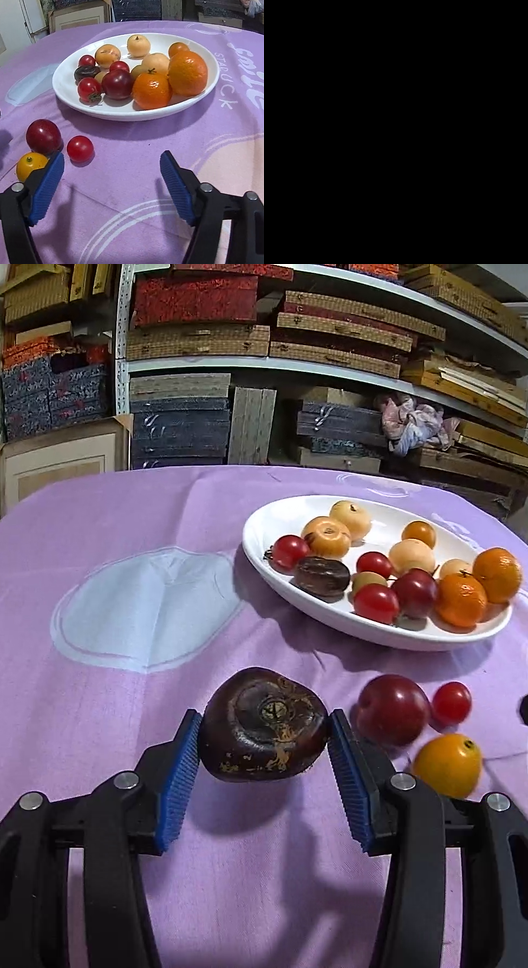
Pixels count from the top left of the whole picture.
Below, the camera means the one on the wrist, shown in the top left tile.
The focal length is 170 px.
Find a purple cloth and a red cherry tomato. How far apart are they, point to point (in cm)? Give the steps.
Purple cloth: pixel (142, 177), depth ~ 14.7 cm
Red cherry tomato: pixel (80, 148), depth ~ 15.8 cm
Offset in the image plane ~ 6.3 cm
Depth offset = 15.8 - 14.7 = 1.1 cm
Straight-line distance = sqrt(offset in the image plane**2 + depth offset**2) = sqrt(6.3**2 + 1.1**2) = 6.4 cm
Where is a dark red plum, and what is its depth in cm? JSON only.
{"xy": [43, 136], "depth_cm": 16.8}
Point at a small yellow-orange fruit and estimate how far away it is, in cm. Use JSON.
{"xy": [30, 165], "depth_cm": 13.7}
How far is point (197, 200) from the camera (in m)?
0.07
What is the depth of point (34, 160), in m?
0.14
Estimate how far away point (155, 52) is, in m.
0.32
